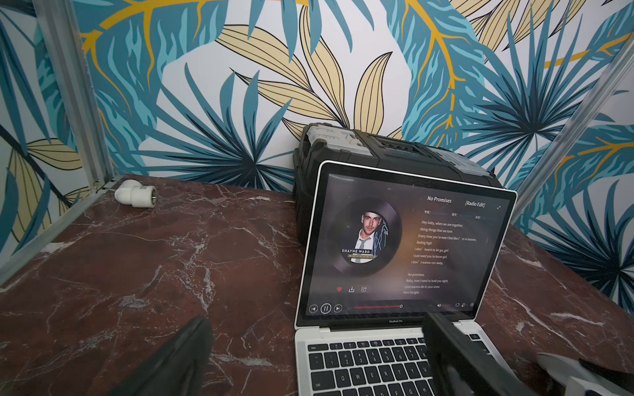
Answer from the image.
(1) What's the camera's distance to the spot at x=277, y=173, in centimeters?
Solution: 56.6 cm
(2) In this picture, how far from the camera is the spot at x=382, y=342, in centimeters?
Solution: 30.1 cm
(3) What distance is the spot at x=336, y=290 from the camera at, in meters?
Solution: 0.288 m
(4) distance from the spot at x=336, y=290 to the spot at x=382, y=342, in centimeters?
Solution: 9.5 cm
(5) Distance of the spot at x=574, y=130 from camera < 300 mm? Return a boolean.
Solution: False
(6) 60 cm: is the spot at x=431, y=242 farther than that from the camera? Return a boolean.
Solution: False
